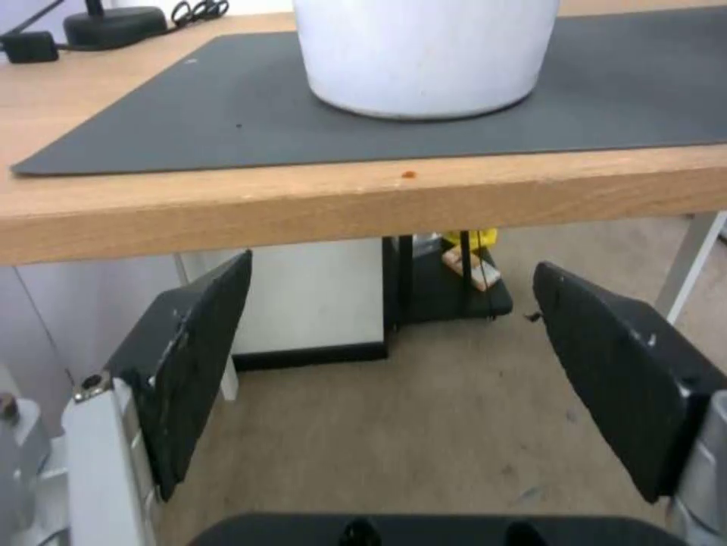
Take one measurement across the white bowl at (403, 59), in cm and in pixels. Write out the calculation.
True size ≈ 17.0 cm
Edge pixels: (304, 59), (542, 59)
Size in the image = 542 - 304 = 238 px
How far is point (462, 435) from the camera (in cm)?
95.4
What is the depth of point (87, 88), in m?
0.363
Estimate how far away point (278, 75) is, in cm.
35.9
